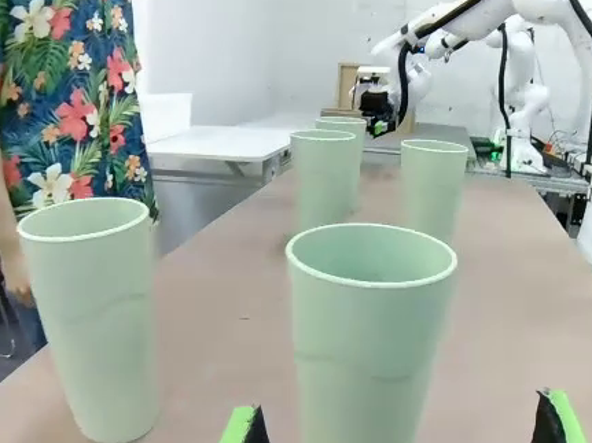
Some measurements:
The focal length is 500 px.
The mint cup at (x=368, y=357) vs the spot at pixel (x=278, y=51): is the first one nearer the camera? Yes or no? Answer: yes
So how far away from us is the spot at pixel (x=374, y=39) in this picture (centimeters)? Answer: 364
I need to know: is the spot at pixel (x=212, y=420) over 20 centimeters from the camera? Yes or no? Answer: yes
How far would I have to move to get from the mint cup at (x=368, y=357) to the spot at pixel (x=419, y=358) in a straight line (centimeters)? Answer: 3
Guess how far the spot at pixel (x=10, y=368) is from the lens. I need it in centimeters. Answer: 186
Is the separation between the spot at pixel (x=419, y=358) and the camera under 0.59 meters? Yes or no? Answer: yes
